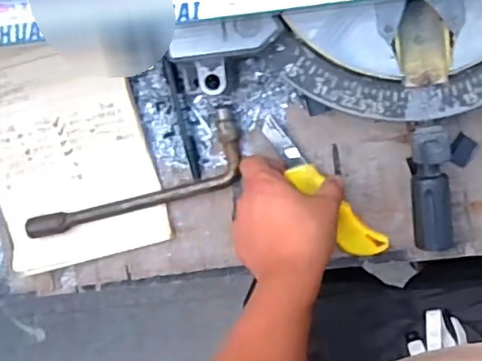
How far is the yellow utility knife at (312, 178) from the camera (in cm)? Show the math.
Opposite edges: (261, 125), (382, 254)
True size across the view ≈ 18.8 cm
Size in the image = √((382 - 261)² + (254 - 125)²) = 177 px
Focal length ≈ 590 px
Depth = focal length × true size / size in the image = 590 × 18.8 / 177 = 62.7 cm
